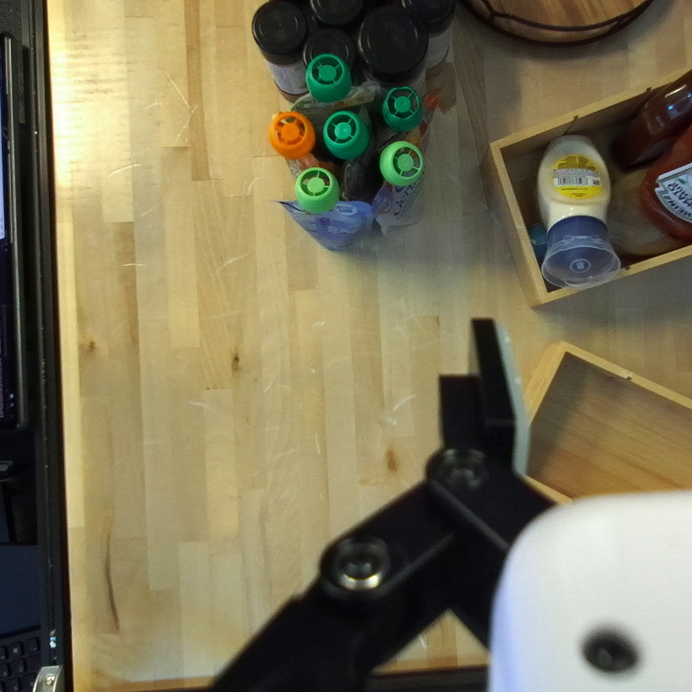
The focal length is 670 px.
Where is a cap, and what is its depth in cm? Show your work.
Pixel: (329, 80)
Opposite edges: (329, 53), (329, 102)
Size in pixels = 102 - 53 = 49 px
True size ≈ 3.7 cm
Depth = focal length * true size / size in pixels = 670 * 3.7 / 49 = 50.6 cm
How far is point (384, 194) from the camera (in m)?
0.52
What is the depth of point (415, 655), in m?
0.63
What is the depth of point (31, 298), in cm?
61.9
